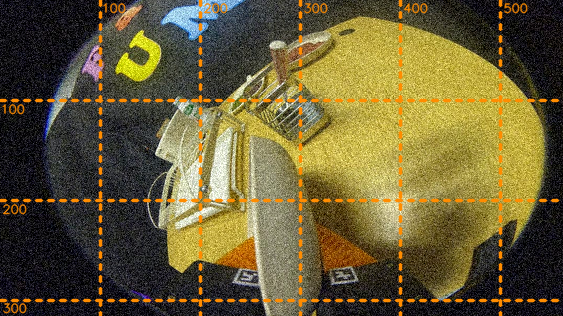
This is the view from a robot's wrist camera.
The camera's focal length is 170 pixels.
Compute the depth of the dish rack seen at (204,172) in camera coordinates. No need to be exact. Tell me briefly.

Close to 256 millimetres.

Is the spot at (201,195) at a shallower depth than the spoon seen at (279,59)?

no

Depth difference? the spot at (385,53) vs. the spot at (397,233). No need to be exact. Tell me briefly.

Roughly 107 millimetres.

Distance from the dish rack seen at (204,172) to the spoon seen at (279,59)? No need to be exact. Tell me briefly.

Roughly 218 millimetres in a straight line.

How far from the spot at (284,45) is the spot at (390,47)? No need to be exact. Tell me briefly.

285 millimetres

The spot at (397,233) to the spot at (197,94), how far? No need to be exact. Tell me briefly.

approx 947 millimetres

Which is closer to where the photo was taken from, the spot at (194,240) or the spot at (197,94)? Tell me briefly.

The spot at (194,240) is nearer the lens.

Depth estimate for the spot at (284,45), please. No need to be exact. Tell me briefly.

It's about 108 millimetres away.

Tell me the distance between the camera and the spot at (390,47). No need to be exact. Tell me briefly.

217 millimetres, roughly.

